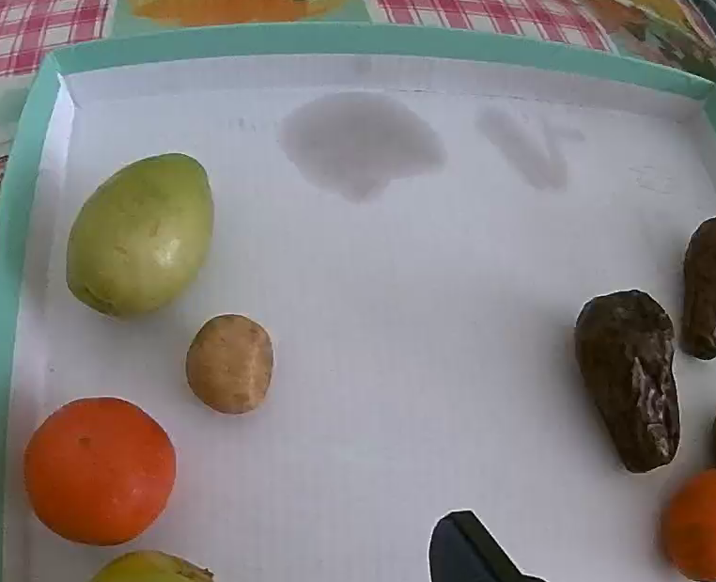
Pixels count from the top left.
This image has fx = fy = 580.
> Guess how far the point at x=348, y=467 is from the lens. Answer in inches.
6.3
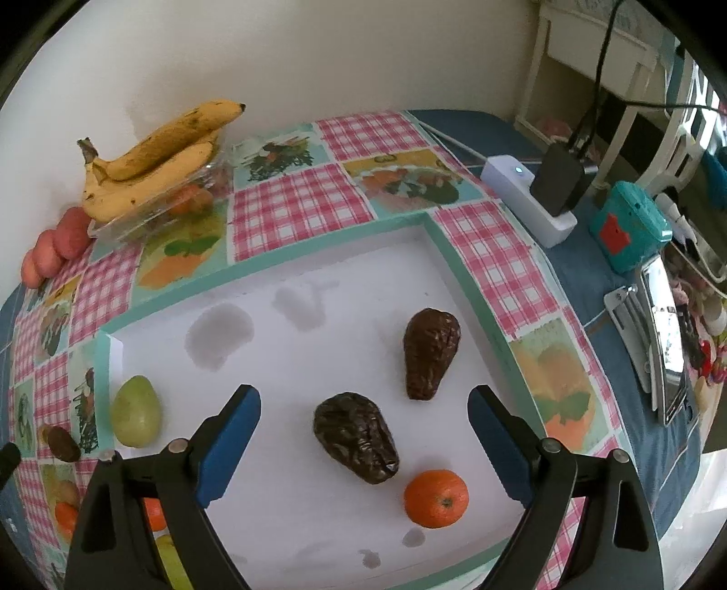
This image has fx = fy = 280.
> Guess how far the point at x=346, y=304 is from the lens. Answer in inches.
7.7
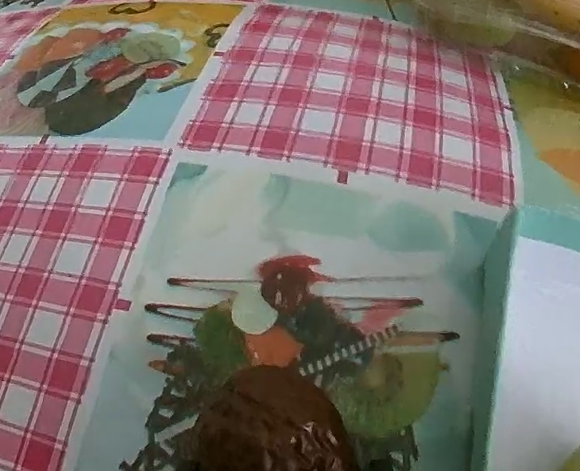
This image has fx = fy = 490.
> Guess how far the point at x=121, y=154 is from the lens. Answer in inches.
7.1
